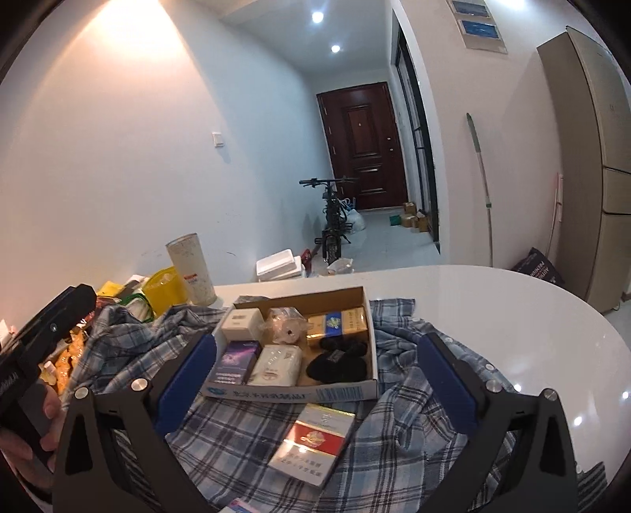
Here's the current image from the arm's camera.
Input: How far is point (x=245, y=232) from me, looking through this camera?
Output: 1.53m.
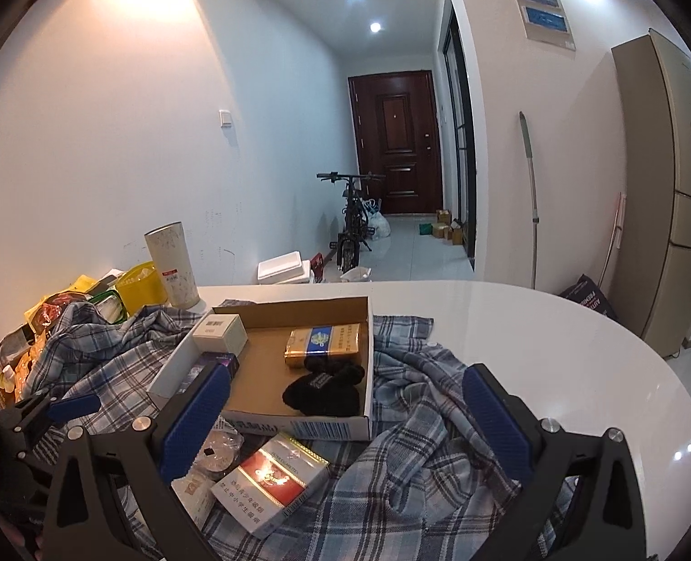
Input: How far is point (x=384, y=248) from me, looking through this camera?
Output: 2.91m.
